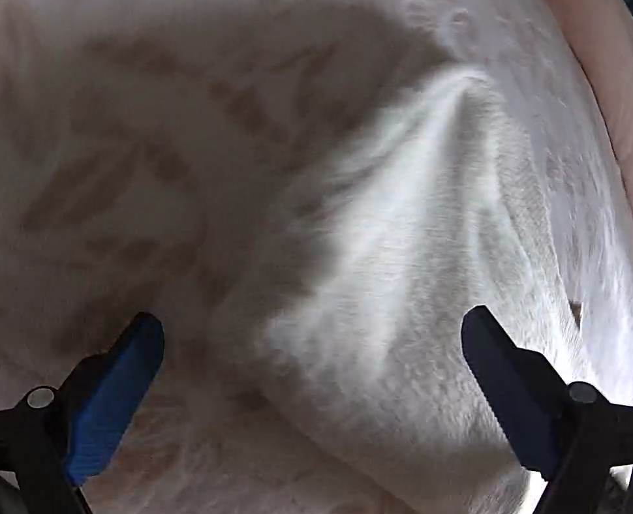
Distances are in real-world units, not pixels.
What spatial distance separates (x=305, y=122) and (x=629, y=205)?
112.2 centimetres

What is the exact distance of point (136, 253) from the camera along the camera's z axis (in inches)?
4.42

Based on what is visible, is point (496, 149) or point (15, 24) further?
point (496, 149)

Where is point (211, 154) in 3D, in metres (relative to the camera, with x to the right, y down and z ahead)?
(-0.035, -0.034, 0.129)

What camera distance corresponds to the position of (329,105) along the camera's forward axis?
0.17m

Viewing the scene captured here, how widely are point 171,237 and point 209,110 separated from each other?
0.05m

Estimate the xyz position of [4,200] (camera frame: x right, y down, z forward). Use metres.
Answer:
(-0.085, -0.012, 0.086)

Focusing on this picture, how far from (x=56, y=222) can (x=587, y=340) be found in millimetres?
584

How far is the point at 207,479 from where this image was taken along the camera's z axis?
0.408 feet

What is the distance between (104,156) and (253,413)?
0.10 meters

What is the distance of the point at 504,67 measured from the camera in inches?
12.75

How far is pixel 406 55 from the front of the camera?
210 mm

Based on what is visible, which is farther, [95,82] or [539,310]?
[539,310]

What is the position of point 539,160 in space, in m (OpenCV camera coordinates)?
(0.227, -0.091, 0.355)

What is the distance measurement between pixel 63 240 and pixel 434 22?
27.0cm

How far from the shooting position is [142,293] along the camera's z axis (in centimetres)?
11.3

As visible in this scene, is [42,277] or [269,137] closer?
[42,277]

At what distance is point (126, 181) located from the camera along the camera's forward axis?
0.11 metres

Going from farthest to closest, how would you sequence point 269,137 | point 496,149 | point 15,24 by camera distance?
1. point 496,149
2. point 269,137
3. point 15,24

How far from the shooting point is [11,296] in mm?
88

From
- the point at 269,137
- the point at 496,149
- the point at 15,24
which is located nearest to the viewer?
the point at 15,24

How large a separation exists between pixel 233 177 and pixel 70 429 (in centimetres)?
9.6

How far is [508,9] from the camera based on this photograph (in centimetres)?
36.1
